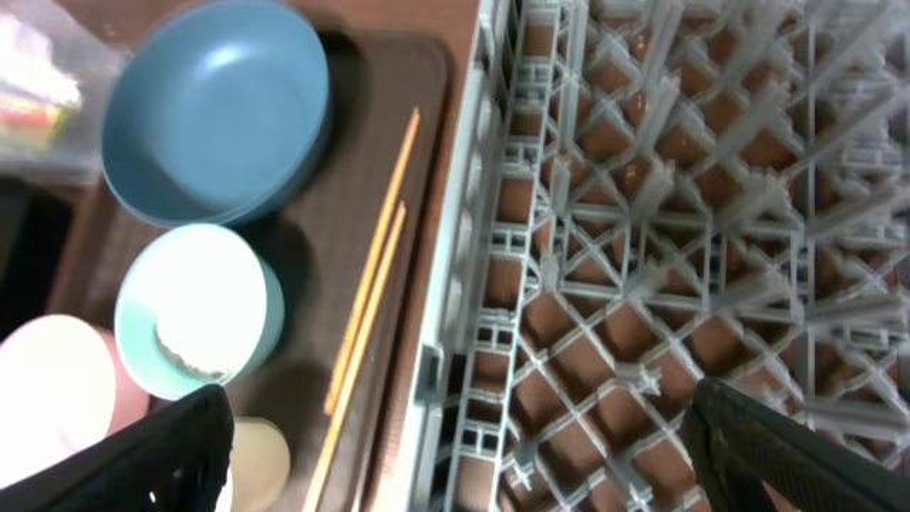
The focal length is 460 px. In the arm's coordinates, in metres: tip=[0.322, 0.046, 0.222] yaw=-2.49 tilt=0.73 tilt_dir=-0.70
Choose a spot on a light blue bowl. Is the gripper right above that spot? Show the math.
Light blue bowl: at (201, 279)
Spot straight below the gripper: (516, 397)
Error right in the image ≈ -0.241 m
Error up in the image ≈ 0.086 m
Image right, in the arm's axes = (cos(yaw), sin(yaw)) = (cos(-2.49), sin(-2.49)) = (-0.795, -0.606)
Image up, in the arm's axes = (-sin(yaw), cos(yaw)) = (0.606, -0.795)
Move = error right * image right + error up * image up = -0.241 * (-0.795, -0.606) + 0.086 * (0.606, -0.795) = (0.244, 0.078) m
Goal = tip + move = (0.322, 0.046) + (0.244, 0.078) = (0.566, 0.124) m
Distance to move = sqrt(0.244^2 + 0.078^2) = 0.256 m
Lined up (within 0.02 m)? 0.256 >= 0.02, so no
